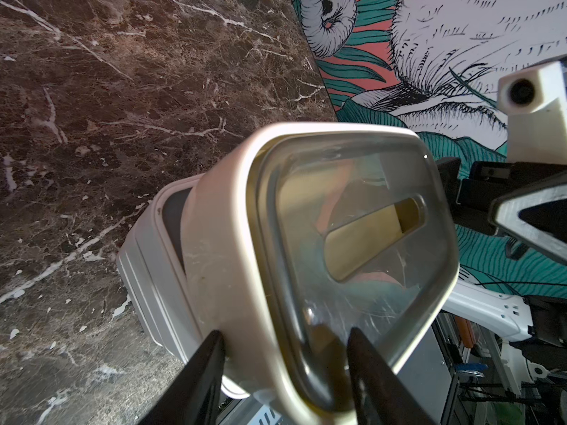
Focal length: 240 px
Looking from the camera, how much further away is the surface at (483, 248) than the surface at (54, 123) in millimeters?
328 millimetres
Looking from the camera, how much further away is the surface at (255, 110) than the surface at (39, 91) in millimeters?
216 millimetres
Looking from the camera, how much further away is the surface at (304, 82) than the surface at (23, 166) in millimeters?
372 millimetres
